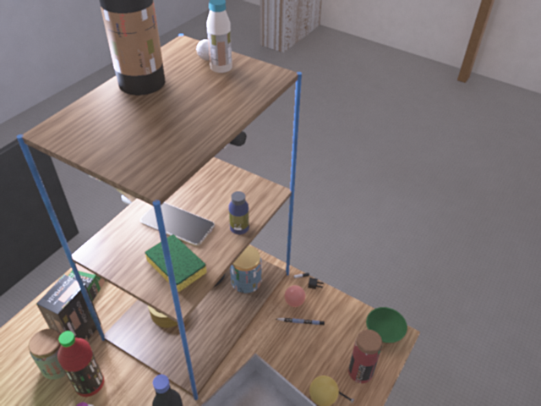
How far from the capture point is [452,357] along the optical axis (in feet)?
7.230

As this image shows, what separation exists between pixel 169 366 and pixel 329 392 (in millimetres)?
387

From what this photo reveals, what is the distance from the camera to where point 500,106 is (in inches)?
140.35

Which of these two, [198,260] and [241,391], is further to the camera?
[241,391]

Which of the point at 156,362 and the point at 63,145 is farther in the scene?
the point at 156,362

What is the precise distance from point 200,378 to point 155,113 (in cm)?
65.6

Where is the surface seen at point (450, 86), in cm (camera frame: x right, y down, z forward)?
(132.0, -85.0, 374.3)

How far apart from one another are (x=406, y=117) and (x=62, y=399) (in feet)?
9.403

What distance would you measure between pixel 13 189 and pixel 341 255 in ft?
5.116

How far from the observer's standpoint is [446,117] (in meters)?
3.470

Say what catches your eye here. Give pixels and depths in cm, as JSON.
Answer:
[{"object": "jar", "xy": [364, 356], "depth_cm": 113.4}, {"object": "bowl", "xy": [387, 324], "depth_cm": 133.8}]

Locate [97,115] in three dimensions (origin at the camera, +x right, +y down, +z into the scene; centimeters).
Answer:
(-30.2, -15.3, 89.4)

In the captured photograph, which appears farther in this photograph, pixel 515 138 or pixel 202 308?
pixel 515 138

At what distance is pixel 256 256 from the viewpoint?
134.0cm

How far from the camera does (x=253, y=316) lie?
1.339m

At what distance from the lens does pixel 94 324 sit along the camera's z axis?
4.267 feet

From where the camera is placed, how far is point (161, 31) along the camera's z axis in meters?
4.231

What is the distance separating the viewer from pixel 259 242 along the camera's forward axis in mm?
2653
